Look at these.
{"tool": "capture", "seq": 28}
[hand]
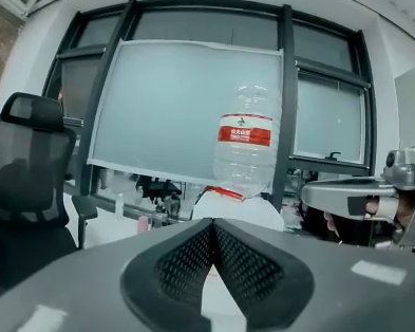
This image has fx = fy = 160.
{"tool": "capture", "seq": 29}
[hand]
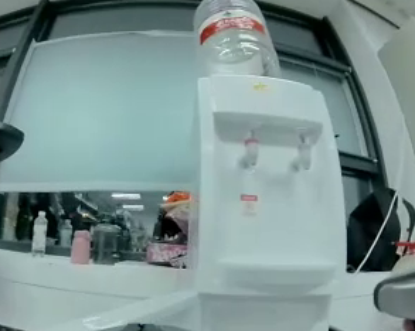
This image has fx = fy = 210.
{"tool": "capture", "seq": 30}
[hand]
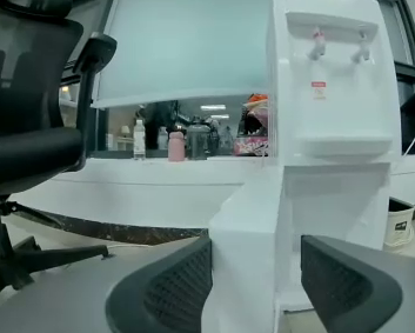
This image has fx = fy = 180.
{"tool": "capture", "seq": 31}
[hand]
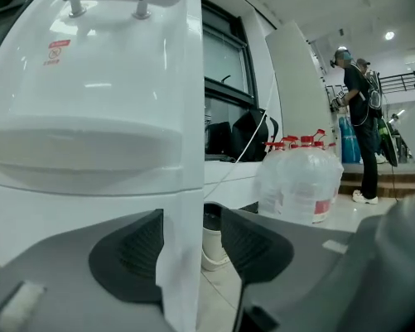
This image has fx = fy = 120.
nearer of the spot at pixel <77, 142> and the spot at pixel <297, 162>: The spot at pixel <77, 142>.
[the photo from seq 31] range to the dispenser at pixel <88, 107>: 3.4 inches.
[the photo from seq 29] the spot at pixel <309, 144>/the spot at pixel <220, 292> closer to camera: The spot at pixel <220, 292>.
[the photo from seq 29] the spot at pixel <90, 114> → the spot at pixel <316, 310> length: 53.5 inches.
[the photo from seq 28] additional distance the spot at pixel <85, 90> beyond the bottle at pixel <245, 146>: 29.5 inches.
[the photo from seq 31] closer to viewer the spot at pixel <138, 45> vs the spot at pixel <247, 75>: The spot at pixel <138, 45>.
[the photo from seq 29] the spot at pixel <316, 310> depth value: 15.1 inches.
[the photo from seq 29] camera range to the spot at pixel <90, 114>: 46.2 inches.
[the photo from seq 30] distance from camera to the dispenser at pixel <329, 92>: 12.1 inches.
